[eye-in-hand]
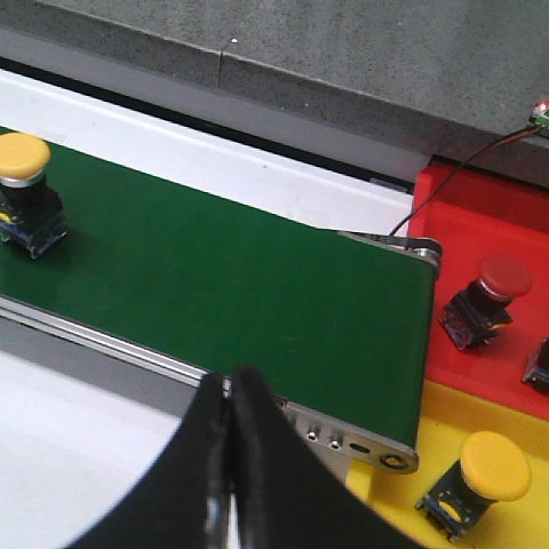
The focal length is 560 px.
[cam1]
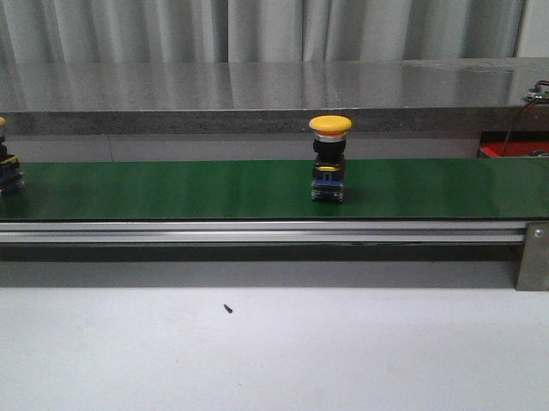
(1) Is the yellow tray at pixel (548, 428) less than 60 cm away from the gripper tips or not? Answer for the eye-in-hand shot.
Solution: yes
